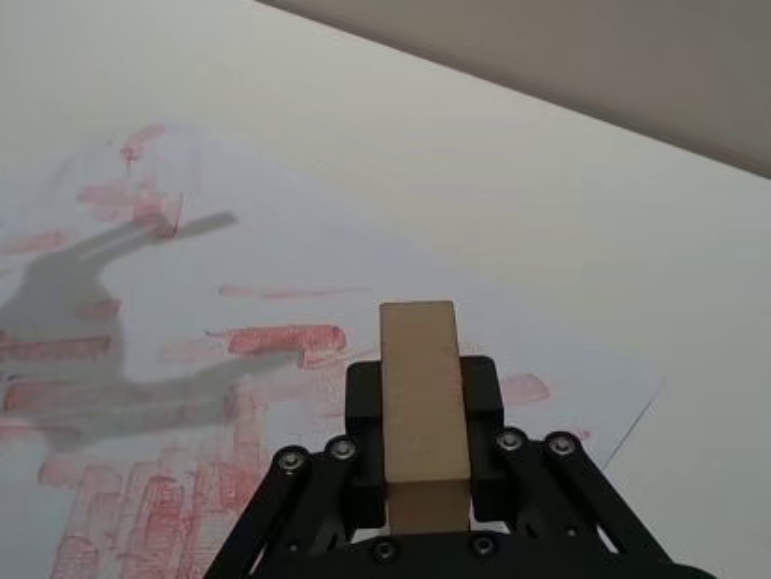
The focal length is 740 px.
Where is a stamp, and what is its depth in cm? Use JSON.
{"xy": [420, 409], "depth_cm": 14.9}
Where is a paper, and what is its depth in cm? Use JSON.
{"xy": [338, 273], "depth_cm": 30.1}
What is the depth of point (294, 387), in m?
0.253
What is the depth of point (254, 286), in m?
0.294
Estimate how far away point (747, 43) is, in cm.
35.2
